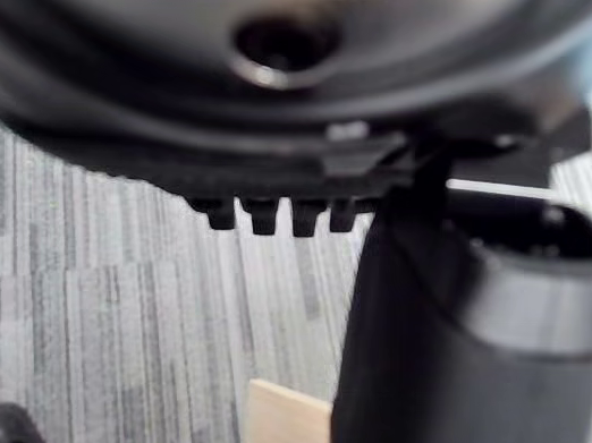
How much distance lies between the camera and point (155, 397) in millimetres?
436

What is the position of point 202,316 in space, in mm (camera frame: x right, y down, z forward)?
(-141, 146, 496)

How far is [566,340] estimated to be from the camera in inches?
1.60

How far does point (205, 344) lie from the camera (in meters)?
0.49

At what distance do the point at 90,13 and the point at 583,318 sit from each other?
6.9 centimetres

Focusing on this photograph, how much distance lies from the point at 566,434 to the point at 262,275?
53.0cm

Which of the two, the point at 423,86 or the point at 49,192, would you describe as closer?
the point at 423,86

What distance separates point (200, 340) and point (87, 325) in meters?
0.15

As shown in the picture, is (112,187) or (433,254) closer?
(433,254)

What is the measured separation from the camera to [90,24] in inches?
1.61

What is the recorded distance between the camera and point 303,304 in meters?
0.58

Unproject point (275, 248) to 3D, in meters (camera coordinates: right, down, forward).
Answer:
(-0.037, 0.050, 0.585)

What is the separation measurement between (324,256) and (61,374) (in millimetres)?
433

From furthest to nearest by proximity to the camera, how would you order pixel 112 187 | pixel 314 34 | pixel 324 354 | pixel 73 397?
pixel 324 354, pixel 112 187, pixel 73 397, pixel 314 34

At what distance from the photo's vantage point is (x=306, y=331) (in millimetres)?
574

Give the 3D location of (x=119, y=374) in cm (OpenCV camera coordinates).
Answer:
(-23.0, 20.0, 42.1)

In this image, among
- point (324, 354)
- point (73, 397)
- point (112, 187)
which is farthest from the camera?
point (324, 354)

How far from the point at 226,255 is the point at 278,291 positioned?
109 mm

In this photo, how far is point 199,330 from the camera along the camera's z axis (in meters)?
0.49

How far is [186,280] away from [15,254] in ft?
0.69

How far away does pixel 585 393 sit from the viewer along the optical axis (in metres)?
0.04

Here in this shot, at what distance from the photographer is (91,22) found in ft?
0.13
